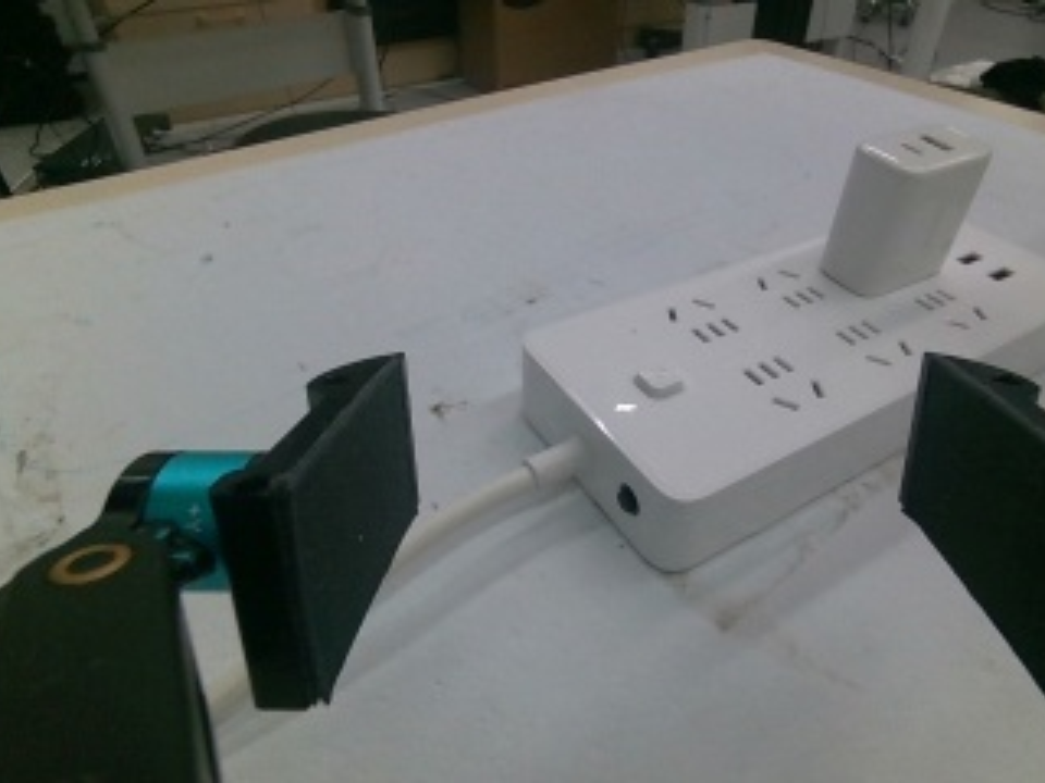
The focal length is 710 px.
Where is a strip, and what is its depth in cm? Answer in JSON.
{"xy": [818, 393], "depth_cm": 21.4}
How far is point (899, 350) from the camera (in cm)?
23.3
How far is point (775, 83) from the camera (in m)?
0.563
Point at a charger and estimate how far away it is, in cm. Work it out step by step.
Pixel: (902, 207)
Opposite edges: (860, 296), (935, 129)
Size in the image = √((935 − 860)² + (296 − 129)²) = 183 px
Physical size ≈ 6.2 cm
Depth = focal length × physical size ÷ size in the image = 710 × 6.2 ÷ 183 = 24.1 cm
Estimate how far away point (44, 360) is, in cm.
25.6
